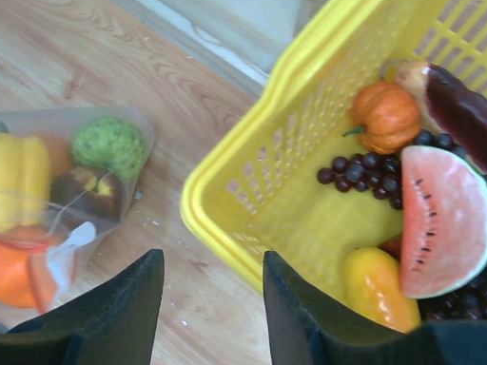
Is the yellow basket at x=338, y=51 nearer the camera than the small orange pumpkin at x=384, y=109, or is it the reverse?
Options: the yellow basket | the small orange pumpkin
the yellow basket
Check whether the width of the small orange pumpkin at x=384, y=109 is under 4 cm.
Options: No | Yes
No
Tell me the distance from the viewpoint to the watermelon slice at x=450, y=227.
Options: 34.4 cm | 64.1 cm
34.4 cm
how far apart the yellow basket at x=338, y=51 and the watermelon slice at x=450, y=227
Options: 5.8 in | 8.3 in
8.3 in
